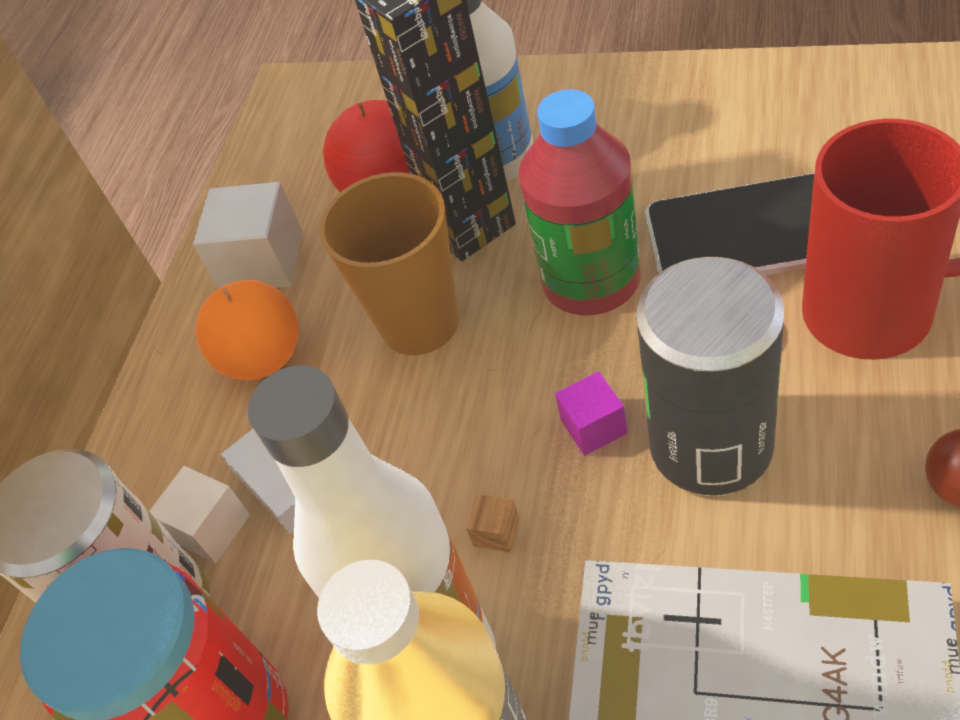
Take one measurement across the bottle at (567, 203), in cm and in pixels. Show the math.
Real span ≈ 6.0 cm
Edges: (525, 208), (633, 196)
Span in the image = sqrt((633 - 525)^2 + (208 - 196)^2) = 109 px
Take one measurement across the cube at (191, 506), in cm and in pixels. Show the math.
Real span ≈ 4.6 cm
Edges: (166, 489), (234, 536)
Span in the image = sqrt((234 - 166)^2 + (536 - 489)^2) = 83 px
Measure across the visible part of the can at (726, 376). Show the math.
Real span ≈ 6.2 cm
Edges: (643, 376), (779, 376)
Span in the image = 779 - 643 = 136 px
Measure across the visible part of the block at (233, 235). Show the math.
Real span ≈ 7.3 cm
Edges: (196, 235), (301, 235)
Span in the image = 301 - 196 = 105 px
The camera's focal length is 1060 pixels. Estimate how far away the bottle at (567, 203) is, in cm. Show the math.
Distance = focal length * real span / span in the image = 1060 * 6.0 / 109 = 58.3 cm
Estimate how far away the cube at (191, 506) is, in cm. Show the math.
Distance = focal length * real span / span in the image = 1060 * 4.6 / 83 = 58.7 cm
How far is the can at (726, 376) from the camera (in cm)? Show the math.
Distance = focal length * real span / span in the image = 1060 * 6.2 / 136 = 48.3 cm
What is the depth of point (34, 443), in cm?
96.8
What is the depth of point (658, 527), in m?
0.553
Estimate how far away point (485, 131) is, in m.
0.631
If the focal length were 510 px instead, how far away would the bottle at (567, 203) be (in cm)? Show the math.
Distance = focal length * real span / span in the image = 510 * 6.0 / 109 = 28.1 cm
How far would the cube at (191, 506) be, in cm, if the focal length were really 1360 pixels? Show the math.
Distance = focal length * real span / span in the image = 1360 * 4.6 / 83 = 75.4 cm
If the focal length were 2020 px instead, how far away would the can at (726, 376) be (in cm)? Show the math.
Distance = focal length * real span / span in the image = 2020 * 6.2 / 136 = 92.1 cm
